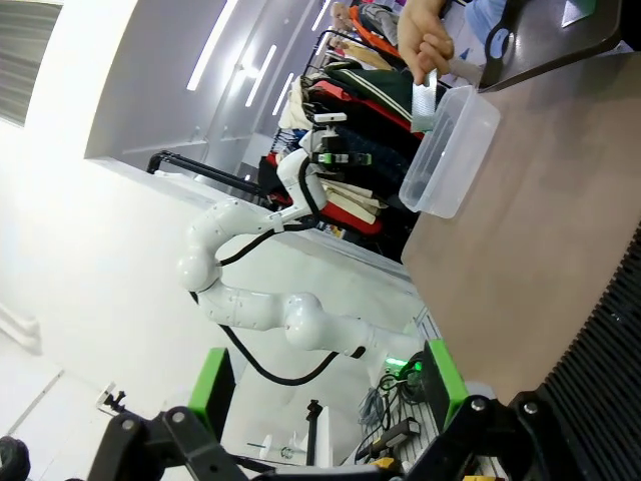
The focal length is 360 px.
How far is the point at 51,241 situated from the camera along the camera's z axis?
2.064 m

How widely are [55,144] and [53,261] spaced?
83.6cm

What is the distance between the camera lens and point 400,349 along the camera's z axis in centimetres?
98.3

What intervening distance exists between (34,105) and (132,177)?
98.2 centimetres

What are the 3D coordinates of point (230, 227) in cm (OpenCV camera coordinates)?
(-24.5, -5.8, 95.7)

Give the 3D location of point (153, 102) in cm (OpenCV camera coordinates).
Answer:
(-132.0, -115.4, 247.6)

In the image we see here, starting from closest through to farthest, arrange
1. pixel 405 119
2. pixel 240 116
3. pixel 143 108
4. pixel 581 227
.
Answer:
pixel 581 227
pixel 405 119
pixel 143 108
pixel 240 116

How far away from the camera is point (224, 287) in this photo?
37.85 inches

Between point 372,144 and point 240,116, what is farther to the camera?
point 240,116

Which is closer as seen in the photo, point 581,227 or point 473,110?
point 581,227

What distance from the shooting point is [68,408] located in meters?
2.172

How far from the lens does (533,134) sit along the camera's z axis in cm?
58.6

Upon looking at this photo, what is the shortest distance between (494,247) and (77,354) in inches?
118.19

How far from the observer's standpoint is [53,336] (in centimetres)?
232.2

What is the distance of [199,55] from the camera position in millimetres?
2841

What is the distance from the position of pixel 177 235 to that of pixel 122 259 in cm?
45.3

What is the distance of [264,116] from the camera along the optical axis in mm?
6291

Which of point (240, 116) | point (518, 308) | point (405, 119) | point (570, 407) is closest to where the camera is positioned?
point (570, 407)

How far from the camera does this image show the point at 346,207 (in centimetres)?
213.8

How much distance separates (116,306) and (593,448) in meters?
2.585

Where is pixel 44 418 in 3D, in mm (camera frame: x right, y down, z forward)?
(-2110, 1287, 1949)

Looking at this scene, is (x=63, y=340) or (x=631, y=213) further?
(x=63, y=340)

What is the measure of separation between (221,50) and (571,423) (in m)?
3.917
